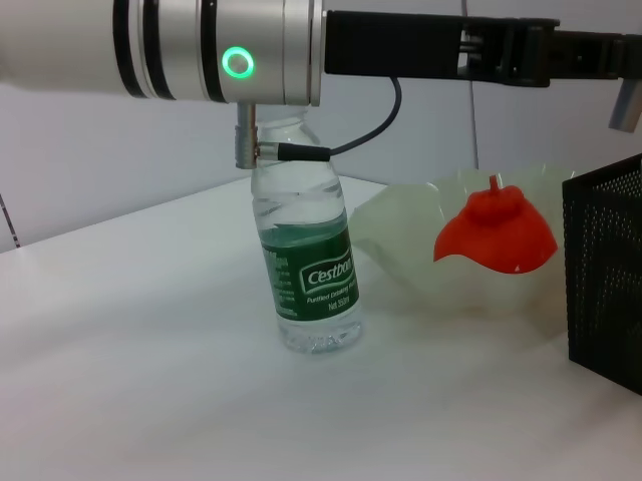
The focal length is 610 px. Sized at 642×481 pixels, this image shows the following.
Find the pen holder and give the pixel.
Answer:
(606, 271)

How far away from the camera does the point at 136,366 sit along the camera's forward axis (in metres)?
0.45

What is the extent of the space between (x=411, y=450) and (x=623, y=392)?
12.1cm

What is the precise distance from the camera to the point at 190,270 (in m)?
0.62

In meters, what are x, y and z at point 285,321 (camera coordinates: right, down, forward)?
(-0.029, 0.055, 0.419)

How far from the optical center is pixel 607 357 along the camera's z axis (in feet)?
1.11

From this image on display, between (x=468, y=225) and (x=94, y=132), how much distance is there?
574 mm

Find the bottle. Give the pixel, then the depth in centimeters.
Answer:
(312, 267), 38.9 centimeters

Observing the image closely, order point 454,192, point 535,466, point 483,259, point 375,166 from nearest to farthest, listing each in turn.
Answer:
point 535,466
point 483,259
point 454,192
point 375,166

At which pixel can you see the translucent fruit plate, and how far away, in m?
(420, 234), 0.545 m

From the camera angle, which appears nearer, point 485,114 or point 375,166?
point 485,114

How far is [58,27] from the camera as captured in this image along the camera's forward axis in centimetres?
25.9

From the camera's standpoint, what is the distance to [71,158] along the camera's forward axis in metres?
0.81

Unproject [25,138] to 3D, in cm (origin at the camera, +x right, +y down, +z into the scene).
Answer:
(-38.3, -13.1, 77.8)

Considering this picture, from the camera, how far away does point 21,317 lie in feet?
1.89

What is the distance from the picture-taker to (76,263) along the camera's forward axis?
2.283 feet

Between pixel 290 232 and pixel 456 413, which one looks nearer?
pixel 456 413

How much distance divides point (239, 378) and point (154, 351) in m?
0.09

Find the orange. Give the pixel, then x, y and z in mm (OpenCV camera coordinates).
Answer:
(494, 230), at (120, -8, 438)

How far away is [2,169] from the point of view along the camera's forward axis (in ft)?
2.54

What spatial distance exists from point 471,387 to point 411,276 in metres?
0.10
